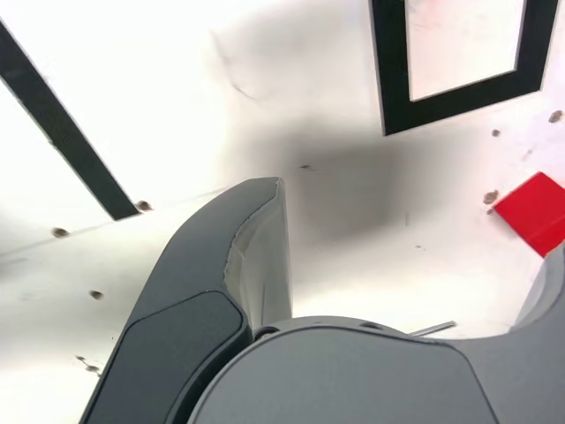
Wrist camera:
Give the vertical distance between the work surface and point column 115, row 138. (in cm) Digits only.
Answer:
0.0
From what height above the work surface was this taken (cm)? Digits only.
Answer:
19.4
